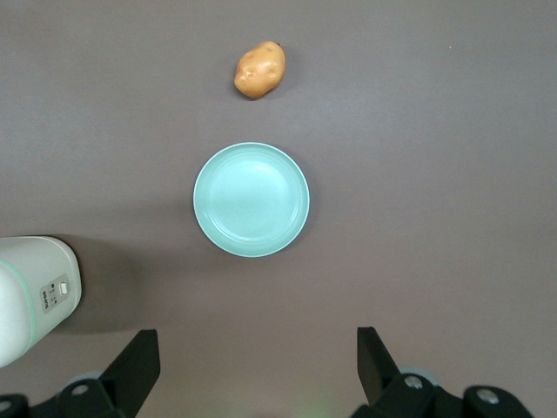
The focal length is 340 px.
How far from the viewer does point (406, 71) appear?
1.863ft

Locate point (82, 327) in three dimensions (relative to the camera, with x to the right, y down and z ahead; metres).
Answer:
(-0.383, 0.226, 0.635)

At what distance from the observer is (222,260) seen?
0.62 metres

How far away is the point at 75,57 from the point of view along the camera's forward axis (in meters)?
0.55

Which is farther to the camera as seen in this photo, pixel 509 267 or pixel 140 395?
pixel 509 267

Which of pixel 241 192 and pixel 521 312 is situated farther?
pixel 521 312

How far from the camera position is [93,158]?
582mm

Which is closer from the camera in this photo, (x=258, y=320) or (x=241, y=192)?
(x=241, y=192)

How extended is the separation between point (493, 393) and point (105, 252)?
0.65 m

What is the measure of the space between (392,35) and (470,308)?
524mm

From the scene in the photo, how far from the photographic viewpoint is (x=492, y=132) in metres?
0.59

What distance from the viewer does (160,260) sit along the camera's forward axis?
2.020ft

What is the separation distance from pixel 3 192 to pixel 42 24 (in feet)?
0.96

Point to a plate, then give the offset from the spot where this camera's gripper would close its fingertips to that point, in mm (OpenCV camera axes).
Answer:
(251, 199), offset (-46, -71, 438)

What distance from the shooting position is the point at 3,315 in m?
0.44

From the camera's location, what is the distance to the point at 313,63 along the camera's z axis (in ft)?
1.85

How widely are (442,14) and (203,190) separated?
0.50 meters

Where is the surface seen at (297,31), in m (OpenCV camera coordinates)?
(0.025, -0.295, 0.554)
